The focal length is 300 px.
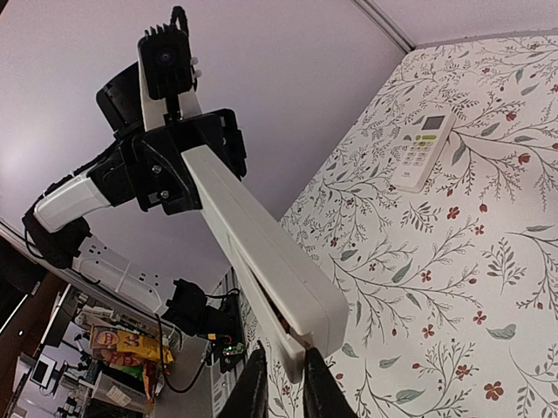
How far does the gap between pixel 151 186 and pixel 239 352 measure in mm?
375

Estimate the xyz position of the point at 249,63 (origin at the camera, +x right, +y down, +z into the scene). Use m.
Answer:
(-0.068, -0.321, 0.607)

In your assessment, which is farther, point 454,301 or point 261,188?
point 261,188

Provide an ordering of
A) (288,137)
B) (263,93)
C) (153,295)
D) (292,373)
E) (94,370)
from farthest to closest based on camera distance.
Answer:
(94,370) → (288,137) → (263,93) → (153,295) → (292,373)

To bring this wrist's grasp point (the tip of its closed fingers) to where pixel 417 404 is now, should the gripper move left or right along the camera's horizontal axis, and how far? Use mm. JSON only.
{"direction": "right", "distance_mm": 122}

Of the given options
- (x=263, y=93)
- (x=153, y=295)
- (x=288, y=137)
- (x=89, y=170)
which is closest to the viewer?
(x=89, y=170)

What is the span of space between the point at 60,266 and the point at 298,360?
521mm

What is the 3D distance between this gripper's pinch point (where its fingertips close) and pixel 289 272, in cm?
3.1

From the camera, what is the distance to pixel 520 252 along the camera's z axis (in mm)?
206

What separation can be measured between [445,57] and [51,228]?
2.502 ft

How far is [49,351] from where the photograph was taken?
2.506 metres

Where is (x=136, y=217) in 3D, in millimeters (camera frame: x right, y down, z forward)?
(-357, 24, 681)

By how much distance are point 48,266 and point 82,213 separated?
468mm

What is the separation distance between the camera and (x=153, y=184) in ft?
0.763

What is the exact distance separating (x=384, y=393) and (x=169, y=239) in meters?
0.623

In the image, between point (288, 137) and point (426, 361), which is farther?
point (288, 137)

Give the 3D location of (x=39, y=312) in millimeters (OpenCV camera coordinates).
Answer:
(-3828, 1664, 3456)

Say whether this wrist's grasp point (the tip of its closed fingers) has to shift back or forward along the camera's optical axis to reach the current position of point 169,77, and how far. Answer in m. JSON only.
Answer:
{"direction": "forward", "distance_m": 0.101}

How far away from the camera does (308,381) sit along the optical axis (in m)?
0.072

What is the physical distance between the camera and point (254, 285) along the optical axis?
11.2 centimetres

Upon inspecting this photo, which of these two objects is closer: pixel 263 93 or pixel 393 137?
pixel 393 137

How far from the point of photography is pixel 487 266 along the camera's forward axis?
0.230m

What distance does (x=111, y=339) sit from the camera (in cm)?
70.9

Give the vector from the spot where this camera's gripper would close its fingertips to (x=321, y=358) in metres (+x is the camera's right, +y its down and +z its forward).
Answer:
(0.011, -0.008, -0.013)

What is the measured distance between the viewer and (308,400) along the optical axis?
6.3 centimetres

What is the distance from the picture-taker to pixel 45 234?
38.0 centimetres

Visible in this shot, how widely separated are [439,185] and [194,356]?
64.3cm
